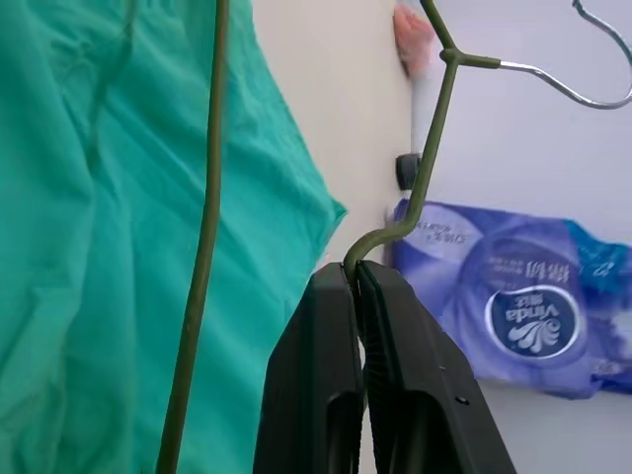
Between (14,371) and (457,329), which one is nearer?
(14,371)

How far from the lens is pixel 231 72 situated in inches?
9.16

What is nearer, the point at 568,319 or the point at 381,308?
the point at 381,308

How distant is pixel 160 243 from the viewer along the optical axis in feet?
0.593

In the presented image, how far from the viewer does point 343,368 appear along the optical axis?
61mm

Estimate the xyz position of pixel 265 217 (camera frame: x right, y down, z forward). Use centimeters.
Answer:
(-3.3, -1.4, 27.3)

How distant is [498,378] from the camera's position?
0.477 meters

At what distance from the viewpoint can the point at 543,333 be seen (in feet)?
1.626

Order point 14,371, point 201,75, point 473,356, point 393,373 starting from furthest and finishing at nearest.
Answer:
1. point 473,356
2. point 201,75
3. point 14,371
4. point 393,373

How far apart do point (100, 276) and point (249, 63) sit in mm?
176

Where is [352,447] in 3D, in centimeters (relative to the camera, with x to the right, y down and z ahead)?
(0.6, 3.3, 6.0)

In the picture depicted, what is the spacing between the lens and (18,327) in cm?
11.9

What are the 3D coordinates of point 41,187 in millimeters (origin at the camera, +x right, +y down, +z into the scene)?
(-90, -17, 128)

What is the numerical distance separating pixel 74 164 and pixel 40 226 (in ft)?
0.081

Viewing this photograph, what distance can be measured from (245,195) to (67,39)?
12.8 centimetres

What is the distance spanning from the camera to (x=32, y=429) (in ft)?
0.414

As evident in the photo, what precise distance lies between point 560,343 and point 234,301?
45.7cm

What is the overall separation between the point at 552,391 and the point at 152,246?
0.527 meters

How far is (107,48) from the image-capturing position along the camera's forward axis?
0.160m

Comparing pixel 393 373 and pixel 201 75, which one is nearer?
pixel 393 373

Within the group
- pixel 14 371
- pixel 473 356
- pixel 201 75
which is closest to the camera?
pixel 14 371

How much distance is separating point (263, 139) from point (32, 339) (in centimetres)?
18.3

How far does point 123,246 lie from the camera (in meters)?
0.154
